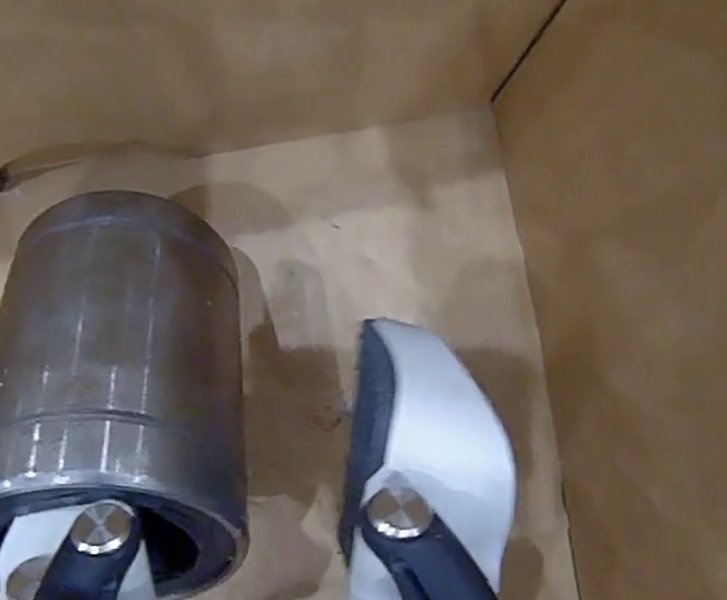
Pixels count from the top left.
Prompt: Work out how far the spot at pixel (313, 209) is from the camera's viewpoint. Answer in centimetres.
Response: 17.8

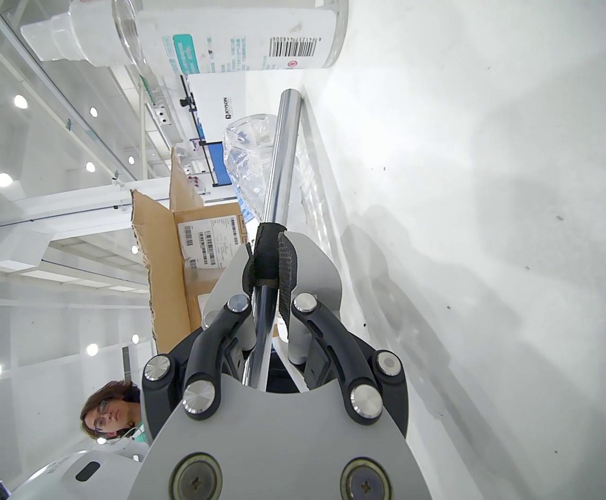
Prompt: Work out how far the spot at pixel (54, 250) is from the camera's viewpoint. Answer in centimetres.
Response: 396.9

